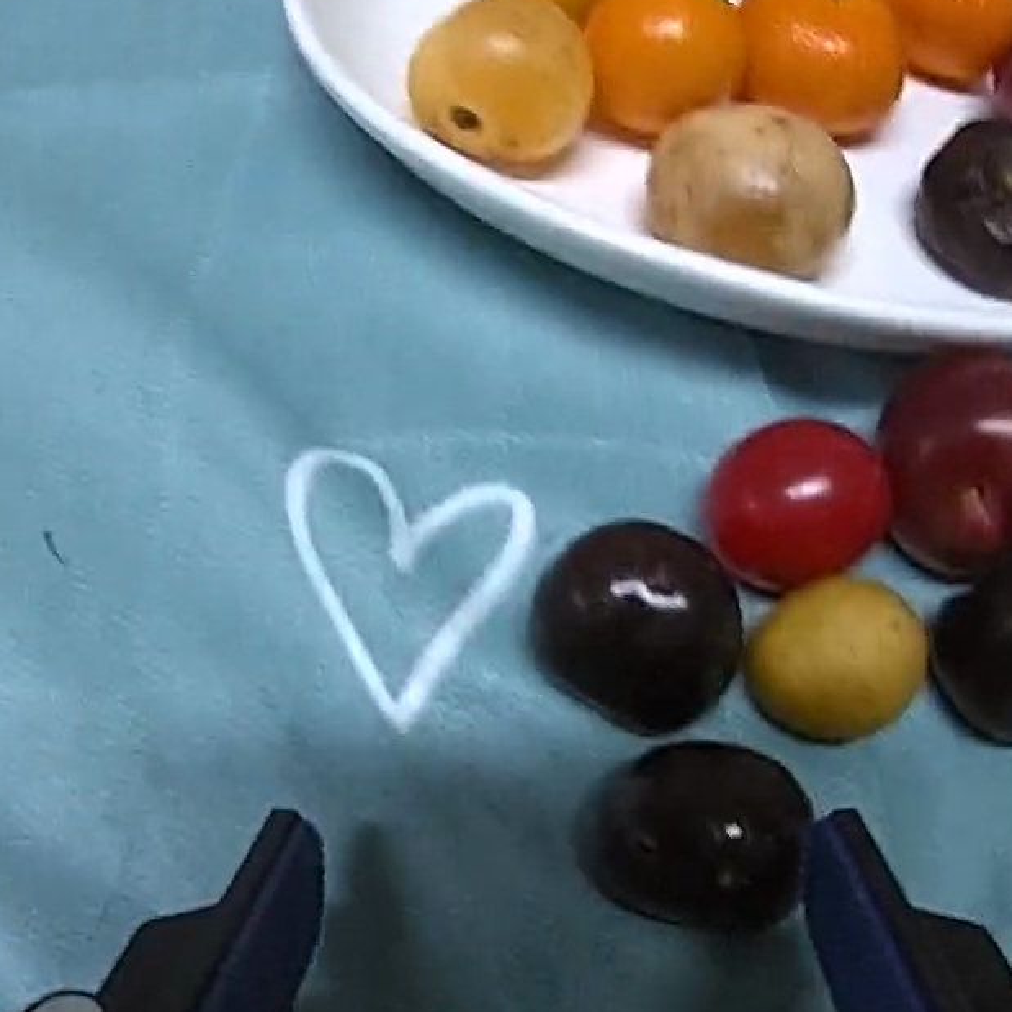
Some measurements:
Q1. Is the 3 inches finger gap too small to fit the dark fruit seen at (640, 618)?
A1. No.

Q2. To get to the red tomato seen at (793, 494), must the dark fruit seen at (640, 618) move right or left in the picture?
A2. Right.

